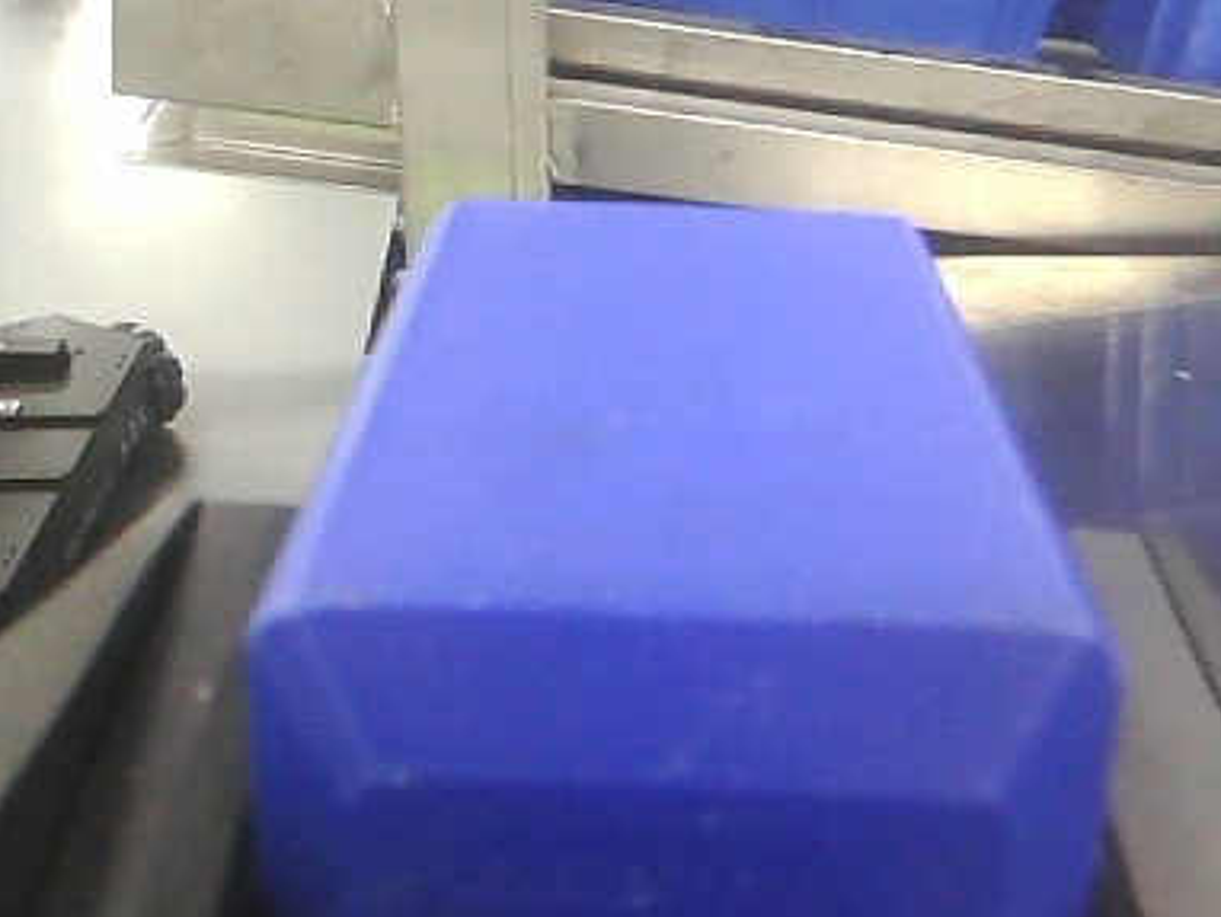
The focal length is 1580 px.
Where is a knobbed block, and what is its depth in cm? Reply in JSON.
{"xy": [676, 516], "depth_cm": 8.2}
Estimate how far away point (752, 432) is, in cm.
9.2
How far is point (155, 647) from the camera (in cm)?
9.5
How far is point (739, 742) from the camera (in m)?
0.072
